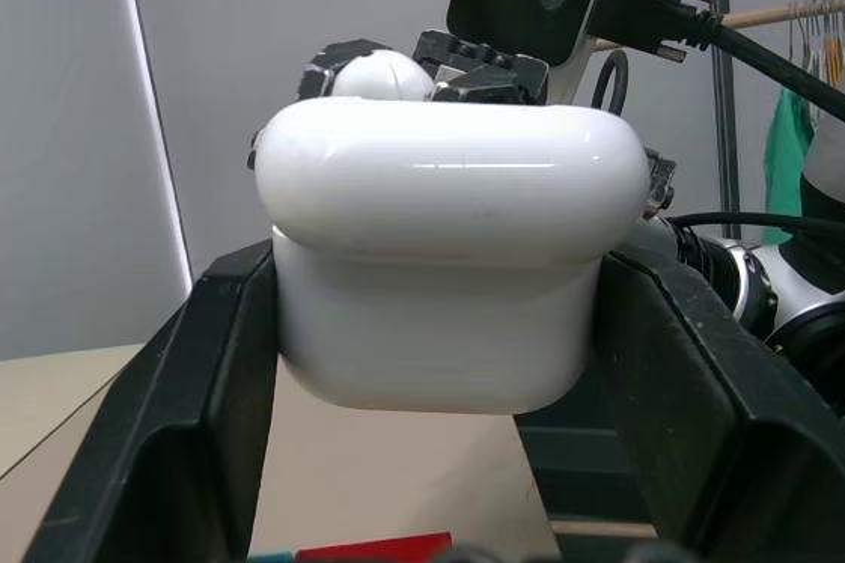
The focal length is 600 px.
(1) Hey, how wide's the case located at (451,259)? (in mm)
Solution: 47
